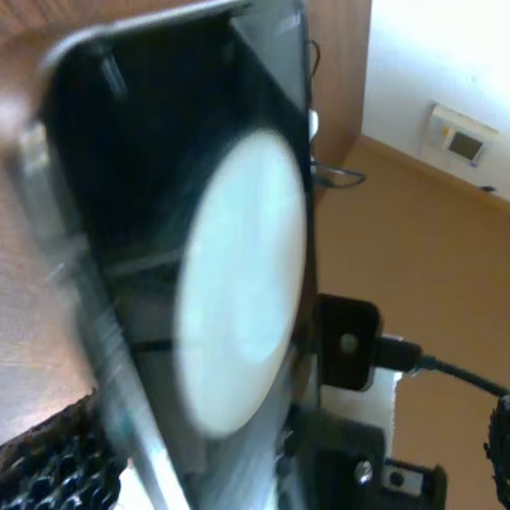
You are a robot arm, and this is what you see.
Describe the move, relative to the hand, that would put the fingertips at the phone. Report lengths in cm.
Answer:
1.8 to the left, then 6.5 up, then 1.8 back
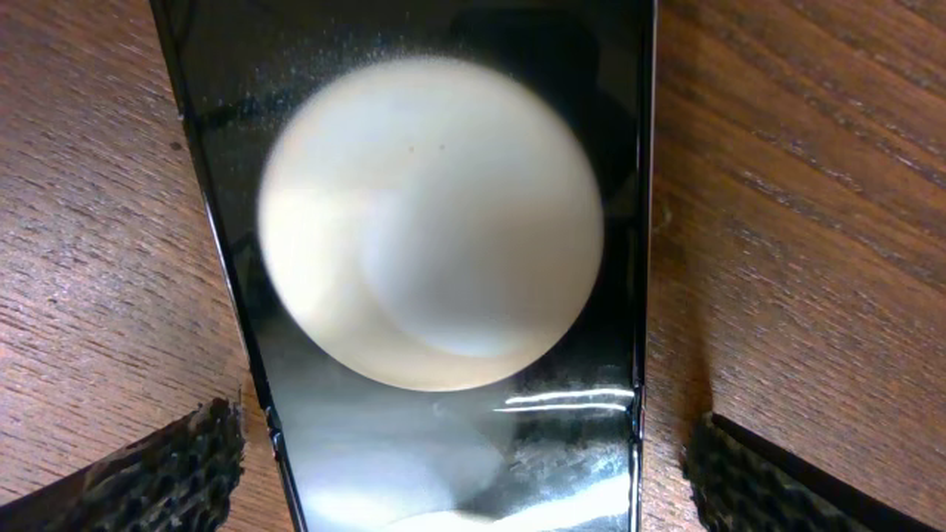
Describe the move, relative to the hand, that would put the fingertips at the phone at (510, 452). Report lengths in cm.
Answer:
0.9 to the right, then 1.1 down, then 0.6 forward
